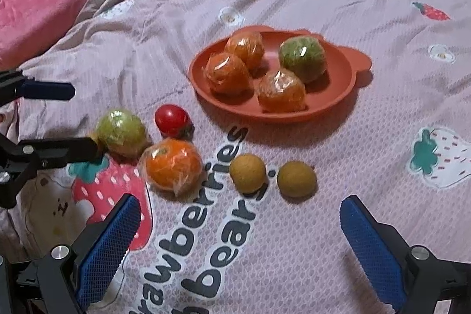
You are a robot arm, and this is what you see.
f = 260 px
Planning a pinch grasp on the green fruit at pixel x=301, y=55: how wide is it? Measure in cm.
4.1 centimetres
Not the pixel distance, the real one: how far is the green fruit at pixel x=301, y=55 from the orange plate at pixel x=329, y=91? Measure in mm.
40 millimetres
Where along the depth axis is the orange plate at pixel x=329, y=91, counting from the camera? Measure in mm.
217 millimetres
